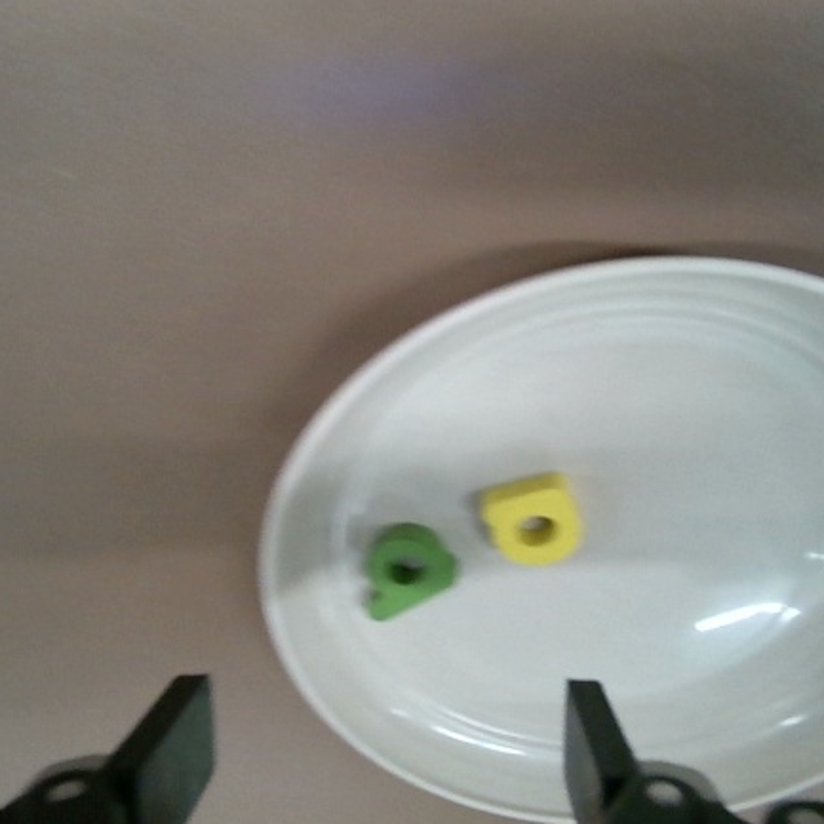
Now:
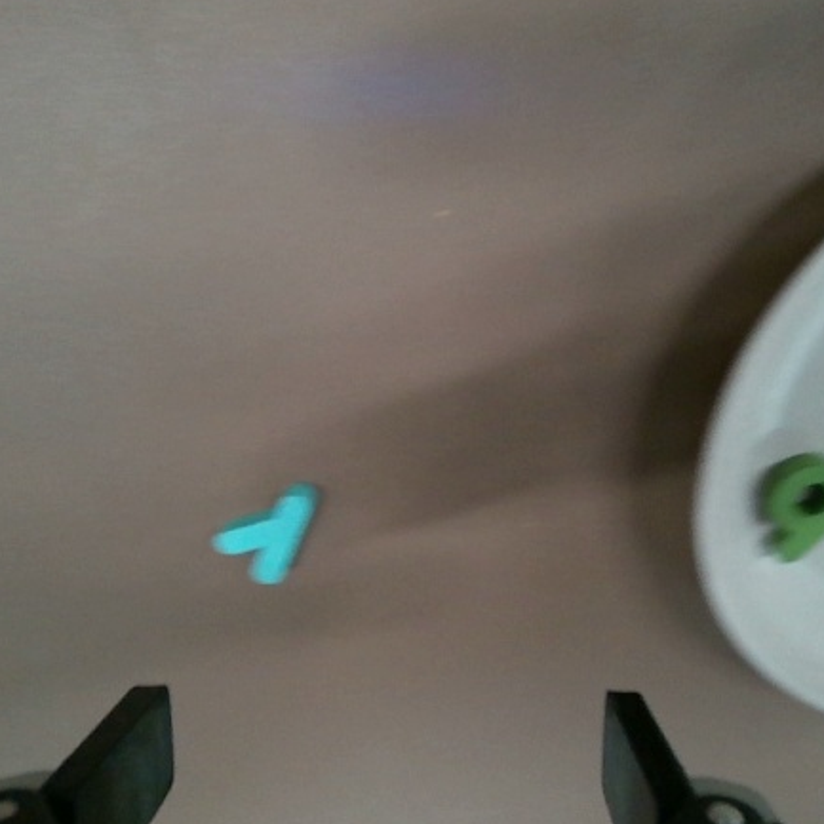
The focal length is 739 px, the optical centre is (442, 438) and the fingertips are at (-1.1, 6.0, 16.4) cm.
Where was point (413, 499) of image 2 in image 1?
[22, 457]
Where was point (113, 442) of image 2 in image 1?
out of view
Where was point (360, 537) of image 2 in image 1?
out of view
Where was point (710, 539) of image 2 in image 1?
[271, 566]
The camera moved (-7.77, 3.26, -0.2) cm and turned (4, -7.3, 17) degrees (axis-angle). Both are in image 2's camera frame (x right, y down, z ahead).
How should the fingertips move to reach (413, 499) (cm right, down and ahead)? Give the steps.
Same point in image 1: (22, 457)
Lens distortion: small
With the camera's turn undone = (22, 457) rotated by (-4, 7.3, -17) degrees = (164, 608)
Shift in x = 164 - 413 = -249 px
Pixels from centre = 164 - 442 = -278 px
Depth = (focal length * move right - pixels from centre * move ahead) / shift = (739 * (-7.77) - (-278) * (-0.2)) / (-249) = (-5742.03 - 55.6) / (-249) = -5797.63 / (-249) = 23.3 cm
Right of the camera = (x - centre x) * depth / focal length = (413 - 442) * 23.3 / 739 = -0.9 cm
Down from the camera = (y - centre y) * depth / focal length = (499 - 438) * 23.3 / 739 = 1.9 cm
Offset = (right, down, depth) - fingertips = (-0.9, 1.9, 23.3) - (-1.1, 6.0, 16.4) = (0.2, -4.1, 6.9) cm
Between the fingers? no
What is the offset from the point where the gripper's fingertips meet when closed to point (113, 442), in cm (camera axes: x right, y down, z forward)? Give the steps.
Same point in image 1: out of view, so can't triangulate
Estimated depth ≈ 21.7 cm
Right of the camera = (x - centre x) * depth / focal length = (113 - 442) * 21.7 / 739 = -9.7 cm
Down from the camera = (y - centre y) * depth / focal length = (442 - 438) * 21.7 / 739 = 0.1 cm
Offset = (right, down, depth) - fingertips = (-9.7, 0.1, 21.7) - (-1.1, 6.0, 16.4) = (-8.6, -5.9, 5.3) cm
Between the fingers? no
